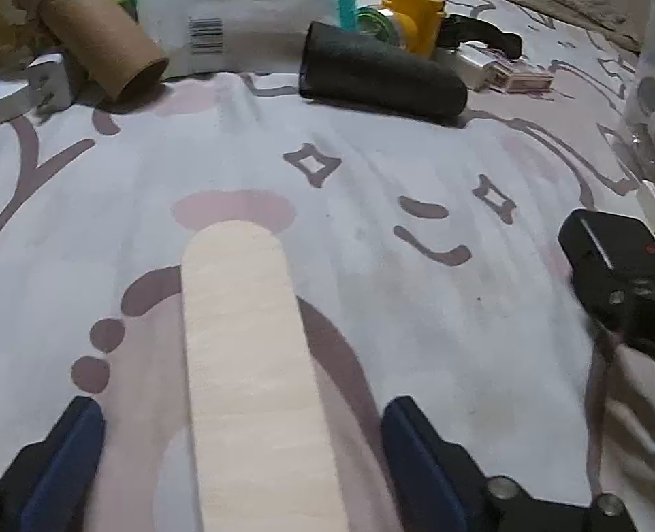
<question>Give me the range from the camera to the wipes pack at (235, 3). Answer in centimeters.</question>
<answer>22.4 centimeters</answer>
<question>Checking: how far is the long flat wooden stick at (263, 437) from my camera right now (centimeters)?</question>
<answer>10.1 centimeters</answer>
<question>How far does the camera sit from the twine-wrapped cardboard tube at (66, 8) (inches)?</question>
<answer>6.9 inches</answer>
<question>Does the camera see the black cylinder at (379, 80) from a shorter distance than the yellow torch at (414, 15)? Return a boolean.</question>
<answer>true</answer>
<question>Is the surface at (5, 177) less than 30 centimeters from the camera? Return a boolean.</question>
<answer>true</answer>
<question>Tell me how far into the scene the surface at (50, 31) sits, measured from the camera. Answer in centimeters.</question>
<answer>18.5 centimeters</answer>
